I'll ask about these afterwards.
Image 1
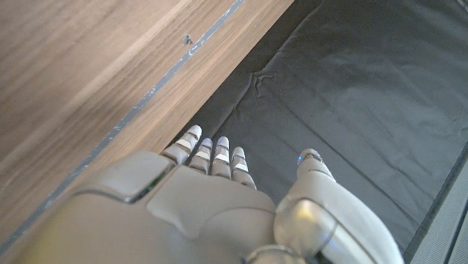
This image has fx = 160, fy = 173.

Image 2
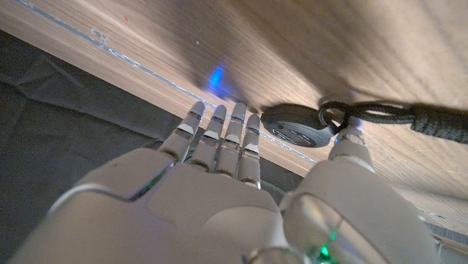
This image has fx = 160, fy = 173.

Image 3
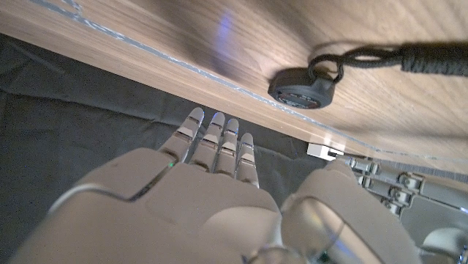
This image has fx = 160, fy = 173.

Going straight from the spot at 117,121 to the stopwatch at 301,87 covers 44.3cm.
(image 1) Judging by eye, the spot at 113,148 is 24.4cm from the camera.
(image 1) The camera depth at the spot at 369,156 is 56.4cm.
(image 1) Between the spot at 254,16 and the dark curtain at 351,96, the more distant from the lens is the dark curtain at 351,96.
